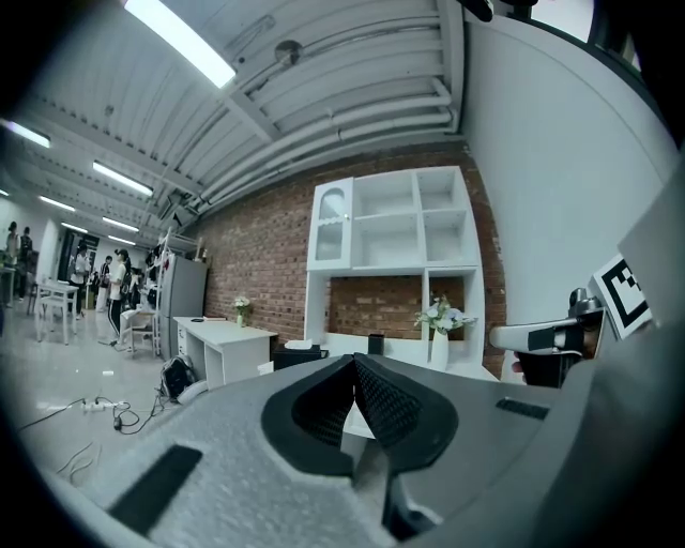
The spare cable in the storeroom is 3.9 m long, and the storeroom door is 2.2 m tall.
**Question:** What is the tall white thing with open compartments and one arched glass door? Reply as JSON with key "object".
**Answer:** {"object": "cabinet"}

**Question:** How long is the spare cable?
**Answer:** The spare cable is 3.9 m long.

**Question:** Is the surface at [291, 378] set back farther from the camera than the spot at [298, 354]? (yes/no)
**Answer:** no

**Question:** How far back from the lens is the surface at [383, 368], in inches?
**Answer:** about 3.4 inches

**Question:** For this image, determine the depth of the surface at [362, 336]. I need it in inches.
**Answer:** about 41.2 inches

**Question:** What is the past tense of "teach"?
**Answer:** The past tense of "teach" is "taught".

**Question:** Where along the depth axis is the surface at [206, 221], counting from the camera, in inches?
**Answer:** about 94.0 inches

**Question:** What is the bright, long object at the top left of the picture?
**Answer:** A ceiling light

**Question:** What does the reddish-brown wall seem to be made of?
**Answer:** Brick

